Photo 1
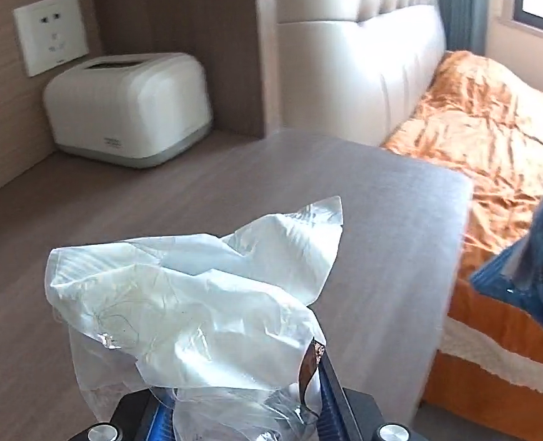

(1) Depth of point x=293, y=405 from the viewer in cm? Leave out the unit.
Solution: 8.6
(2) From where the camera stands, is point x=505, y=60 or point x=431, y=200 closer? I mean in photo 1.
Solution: point x=431, y=200
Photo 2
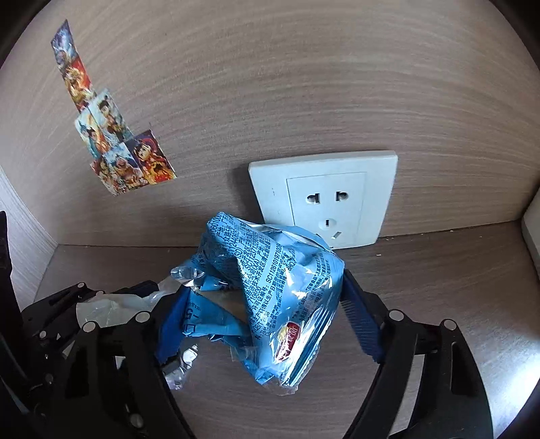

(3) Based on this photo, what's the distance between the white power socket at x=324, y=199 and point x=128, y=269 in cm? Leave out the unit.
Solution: 22.3
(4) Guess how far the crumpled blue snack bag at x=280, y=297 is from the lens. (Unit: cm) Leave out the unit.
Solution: 8.7
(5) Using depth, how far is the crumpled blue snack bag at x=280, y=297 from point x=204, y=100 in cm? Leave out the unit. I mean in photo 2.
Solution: 10.5
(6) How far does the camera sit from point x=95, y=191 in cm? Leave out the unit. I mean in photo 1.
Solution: 32.7
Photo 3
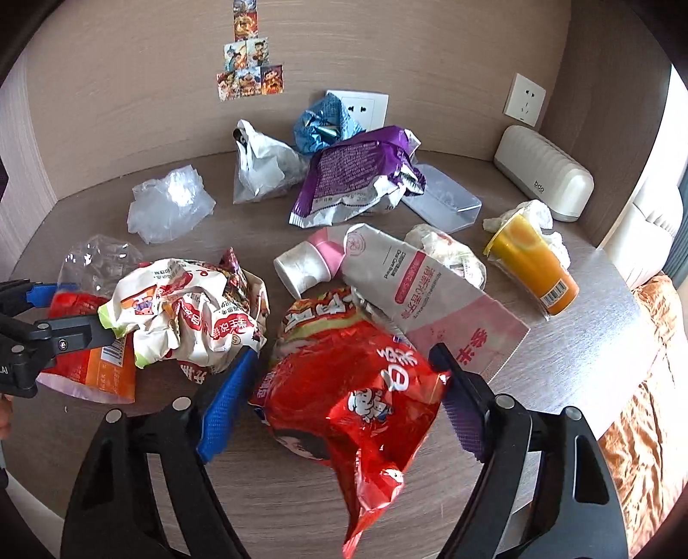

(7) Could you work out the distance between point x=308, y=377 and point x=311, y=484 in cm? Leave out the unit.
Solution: 6.5
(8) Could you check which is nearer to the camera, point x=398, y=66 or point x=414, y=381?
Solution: point x=414, y=381
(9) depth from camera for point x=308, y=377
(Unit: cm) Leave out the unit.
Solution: 9.2
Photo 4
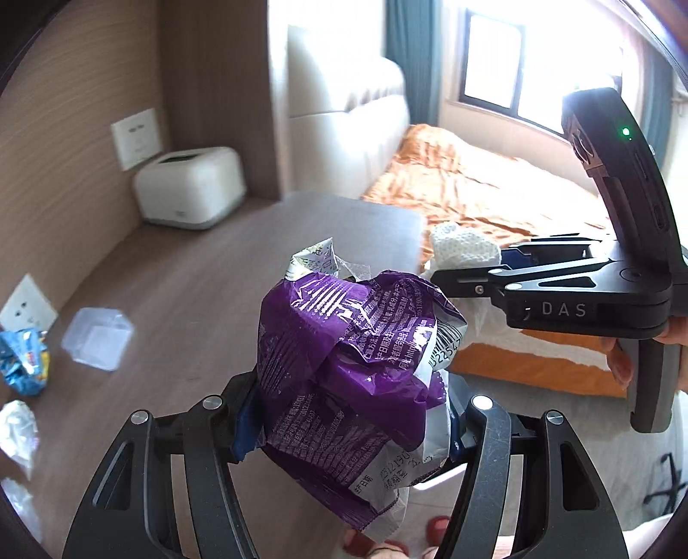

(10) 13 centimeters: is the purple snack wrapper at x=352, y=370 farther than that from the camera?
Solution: Nope
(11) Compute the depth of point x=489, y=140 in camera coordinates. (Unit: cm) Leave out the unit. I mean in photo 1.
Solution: 101.5
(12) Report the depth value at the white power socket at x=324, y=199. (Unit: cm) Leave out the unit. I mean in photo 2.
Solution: 12.3
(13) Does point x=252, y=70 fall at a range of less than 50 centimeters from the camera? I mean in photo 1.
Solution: Yep
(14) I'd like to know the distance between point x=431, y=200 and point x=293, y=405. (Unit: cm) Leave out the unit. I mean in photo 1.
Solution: 25.6
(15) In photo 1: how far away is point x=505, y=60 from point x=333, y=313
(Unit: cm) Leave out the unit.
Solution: 226.7
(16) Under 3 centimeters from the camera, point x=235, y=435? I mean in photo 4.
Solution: Nope
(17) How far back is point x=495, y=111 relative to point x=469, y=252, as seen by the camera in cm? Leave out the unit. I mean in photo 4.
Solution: 144.3
